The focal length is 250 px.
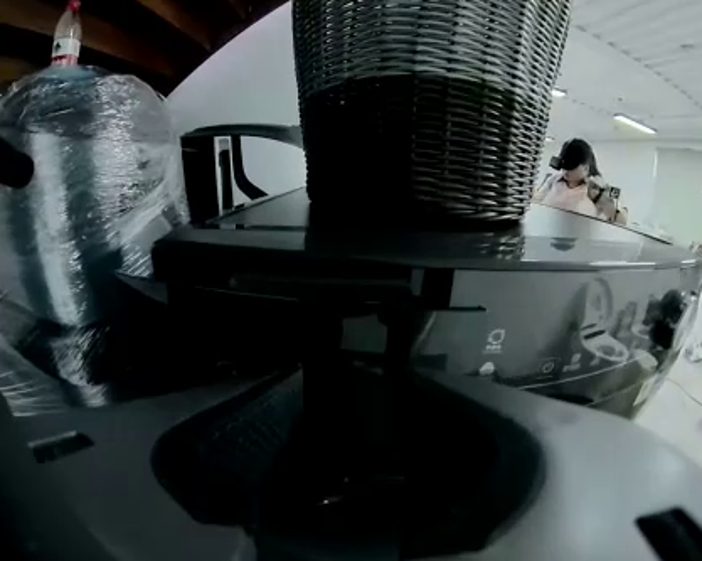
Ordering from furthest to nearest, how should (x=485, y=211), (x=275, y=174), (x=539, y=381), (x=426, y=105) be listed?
(x=275, y=174) > (x=485, y=211) > (x=426, y=105) > (x=539, y=381)

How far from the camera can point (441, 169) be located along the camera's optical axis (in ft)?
0.696

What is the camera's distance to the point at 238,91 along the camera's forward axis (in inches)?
45.87

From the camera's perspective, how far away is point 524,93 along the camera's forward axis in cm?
18.7

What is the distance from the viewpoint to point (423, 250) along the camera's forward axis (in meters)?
0.137

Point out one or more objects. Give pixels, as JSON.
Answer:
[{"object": "drawer", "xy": [295, 267]}]

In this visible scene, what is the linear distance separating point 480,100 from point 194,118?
1748 mm

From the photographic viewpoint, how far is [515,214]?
241mm

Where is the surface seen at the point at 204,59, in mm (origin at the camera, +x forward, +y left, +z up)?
(1063, 911, 1320)

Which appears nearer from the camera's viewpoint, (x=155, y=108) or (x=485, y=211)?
(x=485, y=211)

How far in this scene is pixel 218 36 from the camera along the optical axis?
3.246 feet

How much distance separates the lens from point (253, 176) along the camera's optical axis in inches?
36.97

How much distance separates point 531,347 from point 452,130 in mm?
193

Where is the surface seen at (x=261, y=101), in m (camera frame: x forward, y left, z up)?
(1.189, 0.520, 1.014)

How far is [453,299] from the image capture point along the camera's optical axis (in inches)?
5.60

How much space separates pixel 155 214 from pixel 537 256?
619mm

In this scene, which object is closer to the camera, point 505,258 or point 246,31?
point 505,258

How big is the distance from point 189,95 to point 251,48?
503mm
